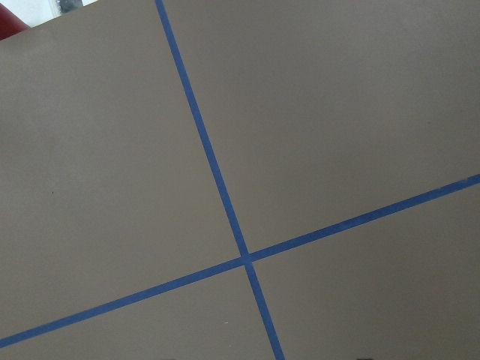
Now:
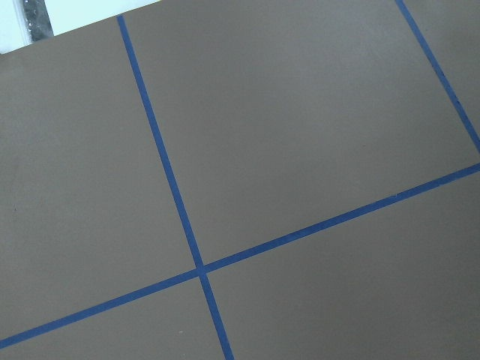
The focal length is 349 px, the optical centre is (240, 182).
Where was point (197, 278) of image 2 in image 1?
[242, 267]
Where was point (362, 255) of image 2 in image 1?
[425, 246]
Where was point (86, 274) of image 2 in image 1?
[126, 261]
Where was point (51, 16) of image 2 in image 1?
out of view
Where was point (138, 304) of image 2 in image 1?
[180, 292]
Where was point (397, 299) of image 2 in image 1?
[464, 295]
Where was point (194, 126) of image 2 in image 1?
[236, 102]
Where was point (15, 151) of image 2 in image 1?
[49, 131]
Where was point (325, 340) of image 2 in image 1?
[382, 336]
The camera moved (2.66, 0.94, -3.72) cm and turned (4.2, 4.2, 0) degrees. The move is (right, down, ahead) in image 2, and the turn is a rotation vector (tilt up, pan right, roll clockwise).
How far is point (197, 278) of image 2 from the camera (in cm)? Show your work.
Match in image 1: (242, 267)
Lens distortion: small
Corrected for the turn = (242, 267) rotated by (-4.2, -4.2, 0) degrees = (216, 295)
Shift in x = 216 - 197 = 19 px
Pixels from centre = 216 - 240 = -24 px
Depth = (focal length × move right - pixels from centre × move ahead) / shift = (349 × 2.66 - (-24) × (-3.72)) / 19 = (928.34 - 89.28) / 19 = 839.06 / 19 = 44.2 cm
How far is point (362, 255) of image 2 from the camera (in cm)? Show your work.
Match in image 1: (425, 246)
Lens distortion: small
Corrected for the turn = (425, 246) rotated by (-4.2, -4.2, 0) degrees = (396, 270)
Shift in x = 396 - 362 = 34 px
Pixels from centre = 396 - 240 = 156 px
Depth = (focal length × move right - pixels from centre × move ahead) / shift = (349 × 2.66 - 156 × (-3.72)) / 34 = (928.34 - (-580.32)) / 34 = 1508.66 / 34 = 44.4 cm
